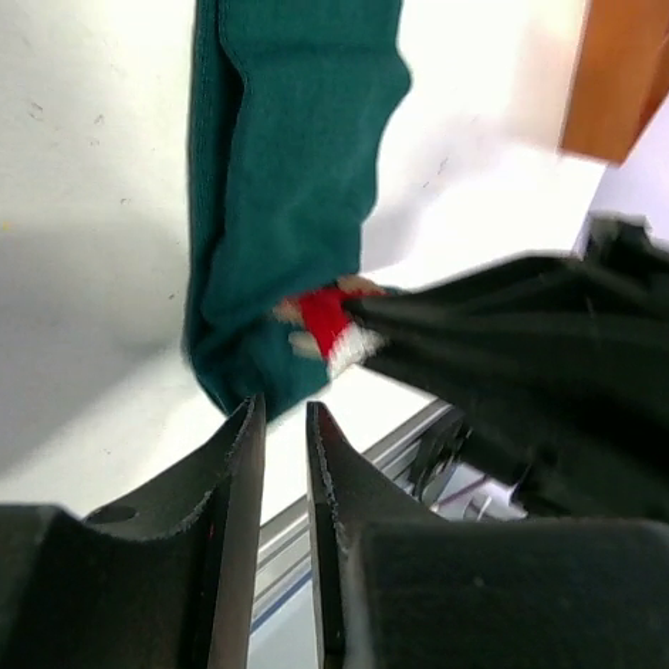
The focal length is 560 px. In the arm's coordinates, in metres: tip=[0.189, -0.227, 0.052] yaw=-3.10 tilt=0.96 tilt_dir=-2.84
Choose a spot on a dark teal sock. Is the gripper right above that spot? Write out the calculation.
Dark teal sock: at (301, 81)
Where the gripper would land: (168, 345)
Gap right in the picture ≈ 0.055 m
Gap up in the picture ≈ 0.067 m
Picture right, in the arm's axes = (cos(yaw), sin(yaw)) = (cos(-3.10), sin(-3.10)) = (-0.999, -0.042)
Picture up, in the arm's axes = (-sin(yaw), cos(yaw)) = (0.042, -0.999)
Move = gap right × picture right + gap up × picture up = 0.055 × (-0.999, -0.042) + 0.067 × (0.042, -0.999) = (-0.052, -0.069) m
Target = tip + move = (0.189, -0.227) + (-0.052, -0.069) = (0.137, -0.296) m
Distance to move = √((-0.052)² + (-0.069)²) = 0.086 m
Lined up (within 0.02 m)? 0.086 ≥ 0.02, so no
